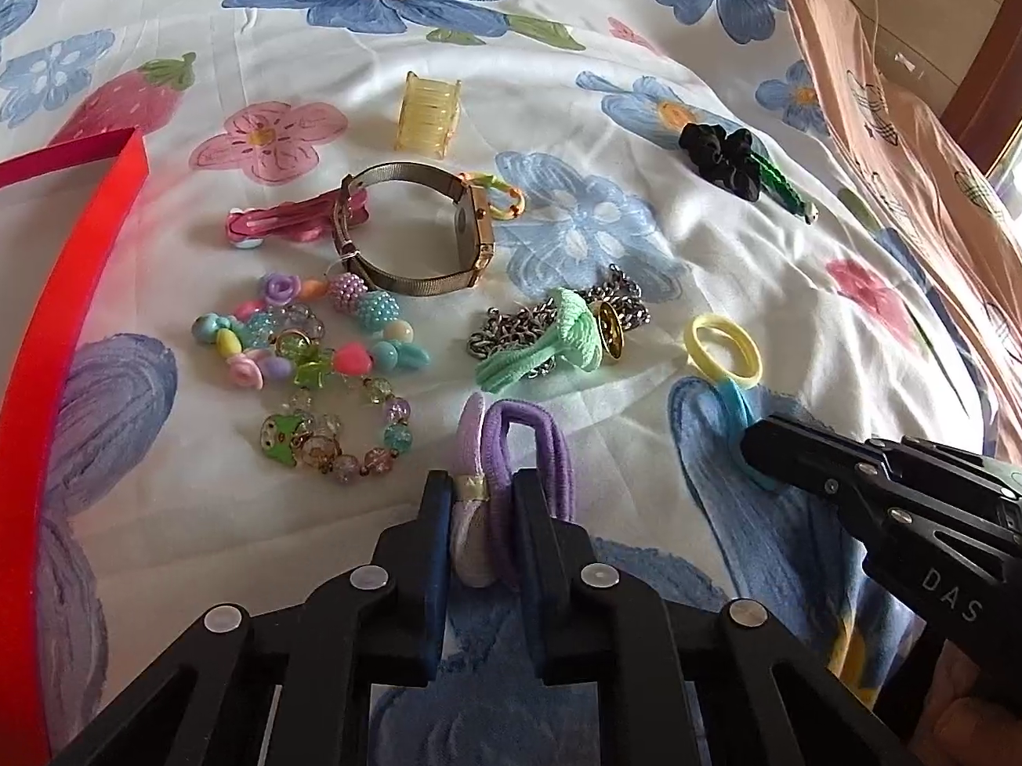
Question: Tell me if the watch would slide into a 0.03m opening without touching the sides.
Answer: nope

